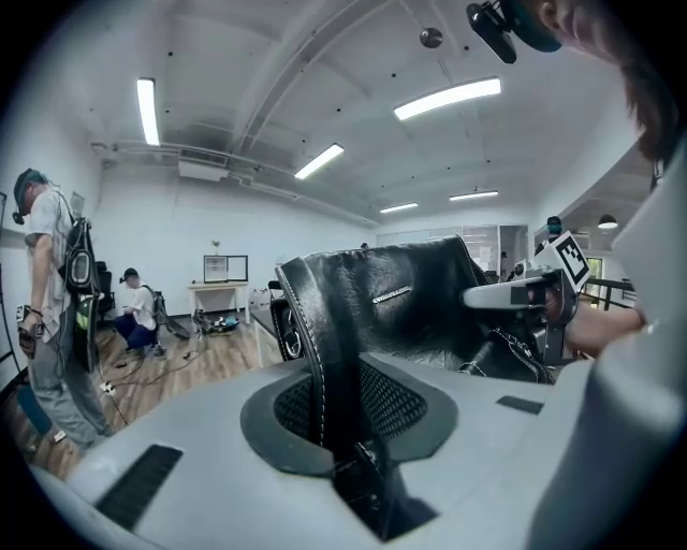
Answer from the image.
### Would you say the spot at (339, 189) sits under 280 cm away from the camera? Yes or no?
no

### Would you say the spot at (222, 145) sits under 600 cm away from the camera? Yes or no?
yes

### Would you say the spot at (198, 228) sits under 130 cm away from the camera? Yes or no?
no

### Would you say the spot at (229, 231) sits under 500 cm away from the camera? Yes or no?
yes

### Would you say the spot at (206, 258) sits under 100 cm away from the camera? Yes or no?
no

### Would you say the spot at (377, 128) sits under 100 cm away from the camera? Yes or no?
no

